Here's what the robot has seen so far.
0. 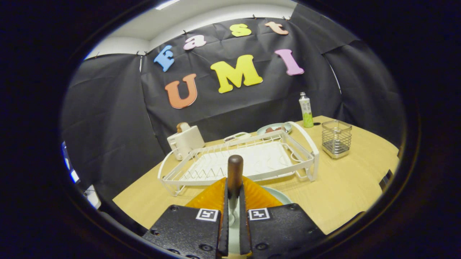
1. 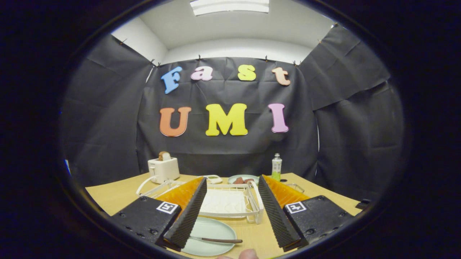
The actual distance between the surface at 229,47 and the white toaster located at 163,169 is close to 1.715 m.
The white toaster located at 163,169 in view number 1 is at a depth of 0.553 m.
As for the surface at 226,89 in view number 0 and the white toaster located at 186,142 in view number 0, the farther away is the surface at 226,89 in view number 0.
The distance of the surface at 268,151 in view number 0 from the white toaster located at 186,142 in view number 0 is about 0.413 m.
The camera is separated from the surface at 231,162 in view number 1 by 0.911 m.
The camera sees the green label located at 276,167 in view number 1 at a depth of 0.624 m.
